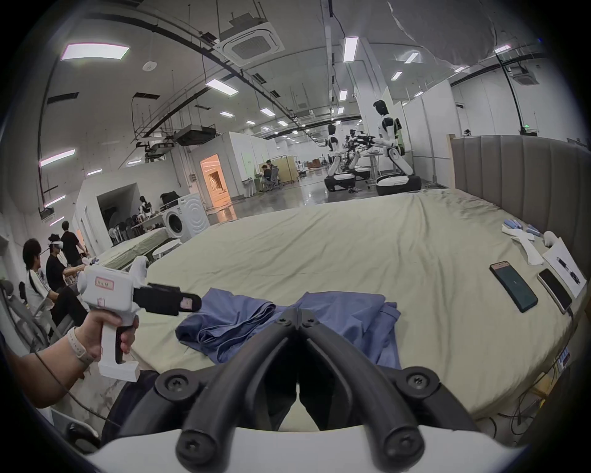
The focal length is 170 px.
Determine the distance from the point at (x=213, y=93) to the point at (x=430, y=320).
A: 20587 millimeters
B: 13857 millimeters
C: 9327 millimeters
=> C
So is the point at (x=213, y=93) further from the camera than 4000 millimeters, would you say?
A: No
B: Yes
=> B
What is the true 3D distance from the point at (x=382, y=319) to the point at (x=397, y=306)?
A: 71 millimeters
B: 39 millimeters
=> A
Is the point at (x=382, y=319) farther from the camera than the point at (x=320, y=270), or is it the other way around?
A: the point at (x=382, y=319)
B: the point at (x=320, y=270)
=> B
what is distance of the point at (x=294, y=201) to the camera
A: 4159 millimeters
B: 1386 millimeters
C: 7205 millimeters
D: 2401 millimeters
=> A
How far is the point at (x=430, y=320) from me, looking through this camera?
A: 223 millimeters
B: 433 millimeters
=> A
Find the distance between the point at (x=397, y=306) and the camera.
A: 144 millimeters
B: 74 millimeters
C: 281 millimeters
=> C
